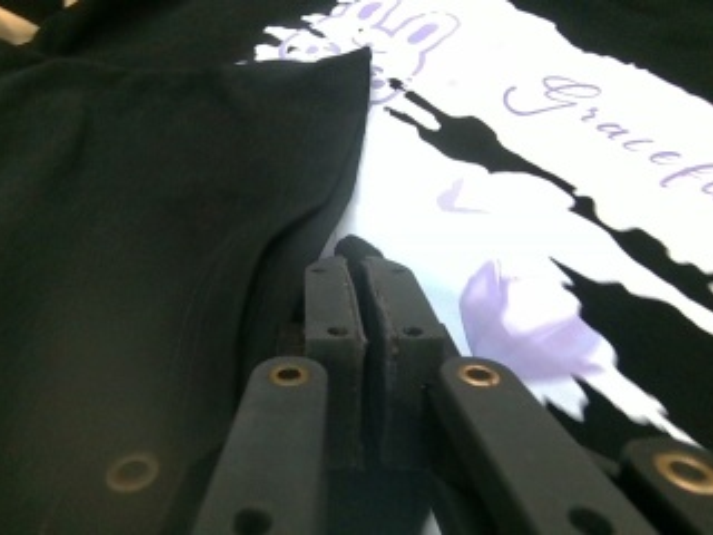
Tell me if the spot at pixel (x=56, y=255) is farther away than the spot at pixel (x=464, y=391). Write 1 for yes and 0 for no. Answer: 1
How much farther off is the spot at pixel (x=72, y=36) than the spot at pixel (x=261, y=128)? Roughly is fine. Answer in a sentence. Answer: The camera's distance to the spot at pixel (x=72, y=36) is greater than its distance to the spot at pixel (x=261, y=128) by 1 inch.
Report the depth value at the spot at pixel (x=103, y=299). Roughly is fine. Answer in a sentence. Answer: Seen from the camera, the spot at pixel (x=103, y=299) lies at a depth of 5 inches.
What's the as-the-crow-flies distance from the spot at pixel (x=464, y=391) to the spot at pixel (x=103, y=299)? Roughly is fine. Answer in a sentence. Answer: From the spot at pixel (x=464, y=391) to the spot at pixel (x=103, y=299) it is 4 inches.
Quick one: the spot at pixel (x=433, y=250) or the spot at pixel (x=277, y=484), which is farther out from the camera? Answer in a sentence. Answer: Looking at the spot at pixel (x=277, y=484) and the spot at pixel (x=433, y=250), the one further back is the spot at pixel (x=433, y=250).
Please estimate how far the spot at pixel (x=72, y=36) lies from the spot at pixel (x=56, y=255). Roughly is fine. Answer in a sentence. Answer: distance from the spot at pixel (x=72, y=36) to the spot at pixel (x=56, y=255) is roughly 5 inches
